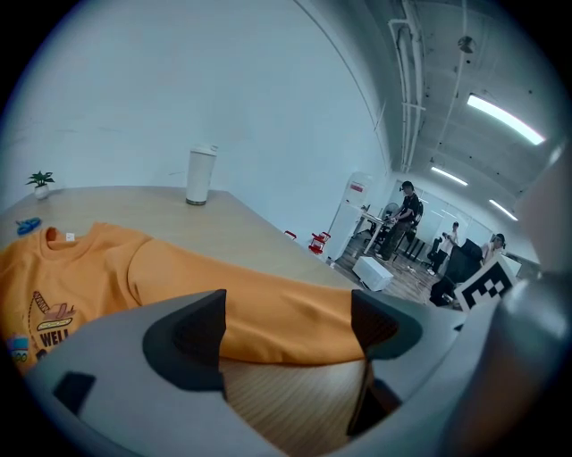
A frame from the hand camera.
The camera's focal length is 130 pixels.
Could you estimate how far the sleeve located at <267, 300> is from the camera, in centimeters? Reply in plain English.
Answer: Relative to the camera, the sleeve located at <267, 300> sits at a depth of 16.7 cm.
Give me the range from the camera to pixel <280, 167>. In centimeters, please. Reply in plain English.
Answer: The distance between the lens and pixel <280, 167> is 83.6 cm.
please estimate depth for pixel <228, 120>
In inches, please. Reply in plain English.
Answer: In this image, the depth of pixel <228, 120> is roughly 19.4 in.
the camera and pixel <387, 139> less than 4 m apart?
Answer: yes
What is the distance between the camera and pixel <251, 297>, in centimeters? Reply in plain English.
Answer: The depth of pixel <251, 297> is 16.4 cm.
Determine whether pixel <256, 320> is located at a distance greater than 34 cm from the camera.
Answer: no
